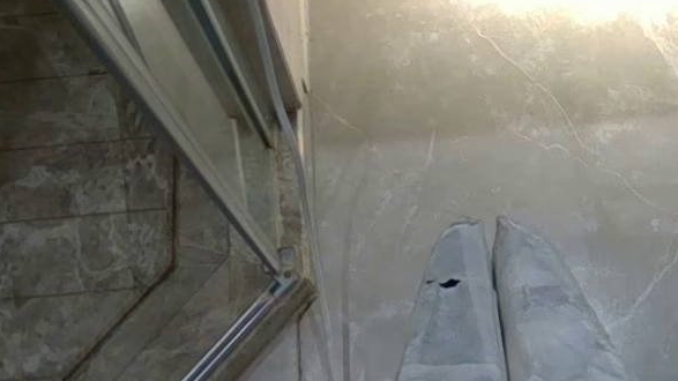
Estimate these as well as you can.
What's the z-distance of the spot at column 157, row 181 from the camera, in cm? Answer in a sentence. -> Along the camera's viewing axis, the spot at column 157, row 181 is 78.4 cm out.
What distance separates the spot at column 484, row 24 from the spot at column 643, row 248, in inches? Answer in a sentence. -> In the real scene, the spot at column 484, row 24 and the spot at column 643, row 248 are separated by 11.9 in, point to point.
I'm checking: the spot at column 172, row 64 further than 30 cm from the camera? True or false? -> true
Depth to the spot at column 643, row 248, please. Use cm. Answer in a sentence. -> Relative to the camera, the spot at column 643, row 248 sits at a depth of 72.7 cm.
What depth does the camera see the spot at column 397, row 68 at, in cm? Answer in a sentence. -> The estimated depth of the spot at column 397, row 68 from the camera is 83.4 cm.
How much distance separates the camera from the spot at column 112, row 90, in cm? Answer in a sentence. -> From the lens, the spot at column 112, row 90 is about 82.4 cm away.
